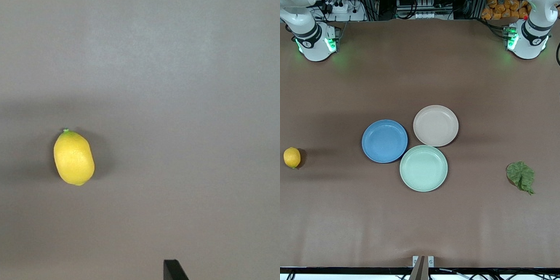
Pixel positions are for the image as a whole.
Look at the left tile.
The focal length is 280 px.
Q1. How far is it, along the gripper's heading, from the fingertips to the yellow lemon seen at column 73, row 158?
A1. 26.9 centimeters

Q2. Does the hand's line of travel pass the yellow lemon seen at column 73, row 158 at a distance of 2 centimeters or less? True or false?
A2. False

